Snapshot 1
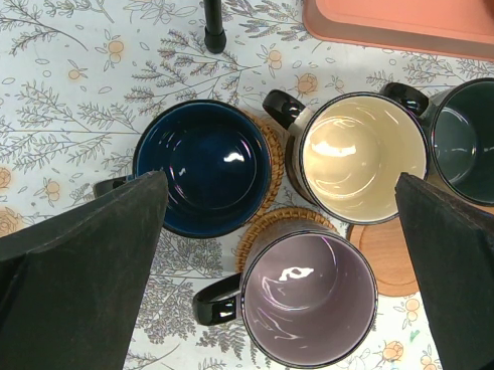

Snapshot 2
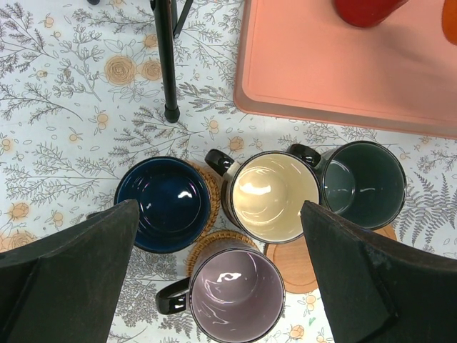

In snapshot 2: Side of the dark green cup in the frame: right.
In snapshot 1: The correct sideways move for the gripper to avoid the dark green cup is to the left.
